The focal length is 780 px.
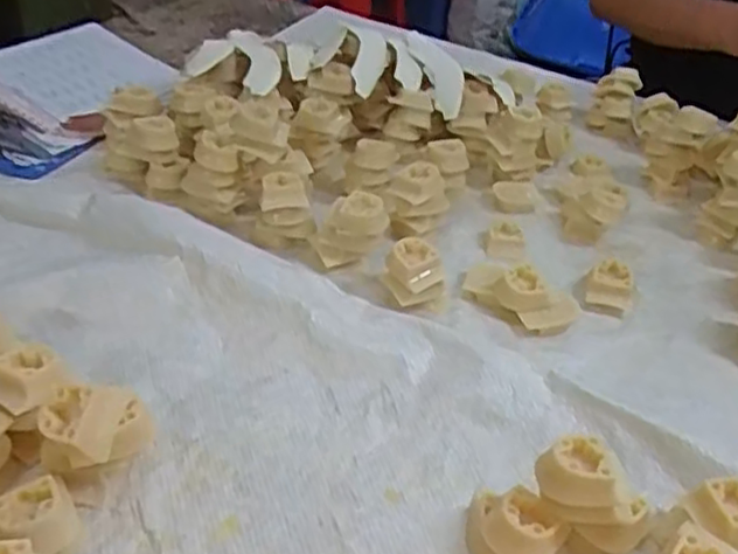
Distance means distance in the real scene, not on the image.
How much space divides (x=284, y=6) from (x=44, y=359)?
0.884 metres

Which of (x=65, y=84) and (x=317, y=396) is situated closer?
(x=317, y=396)

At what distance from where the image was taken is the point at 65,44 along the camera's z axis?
2.762ft

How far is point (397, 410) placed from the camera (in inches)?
19.57

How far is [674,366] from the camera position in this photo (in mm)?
557

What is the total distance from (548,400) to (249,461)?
0.629 feet

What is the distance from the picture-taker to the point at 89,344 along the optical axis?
20.33 inches

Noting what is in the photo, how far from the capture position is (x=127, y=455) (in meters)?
0.420

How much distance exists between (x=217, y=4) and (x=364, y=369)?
792 millimetres

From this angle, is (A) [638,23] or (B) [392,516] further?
(A) [638,23]

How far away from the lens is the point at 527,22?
260.4 cm

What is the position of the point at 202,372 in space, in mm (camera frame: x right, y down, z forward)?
(-107, 61, 512)

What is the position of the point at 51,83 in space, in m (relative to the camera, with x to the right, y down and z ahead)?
(-0.307, -0.188, 0.779)

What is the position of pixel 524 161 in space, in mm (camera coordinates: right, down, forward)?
(152, -112, 754)

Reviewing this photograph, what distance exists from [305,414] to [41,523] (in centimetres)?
16.4

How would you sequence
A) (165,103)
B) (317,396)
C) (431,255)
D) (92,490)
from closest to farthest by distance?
1. (92,490)
2. (317,396)
3. (431,255)
4. (165,103)

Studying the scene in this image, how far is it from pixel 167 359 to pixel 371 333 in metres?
0.135

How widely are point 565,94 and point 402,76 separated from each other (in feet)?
0.703

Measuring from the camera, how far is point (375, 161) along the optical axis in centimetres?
69.8

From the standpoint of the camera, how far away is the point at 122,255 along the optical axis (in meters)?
0.561

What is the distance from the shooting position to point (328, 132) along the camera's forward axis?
720mm

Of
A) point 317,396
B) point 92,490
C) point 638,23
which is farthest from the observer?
point 638,23

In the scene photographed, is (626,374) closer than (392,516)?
No
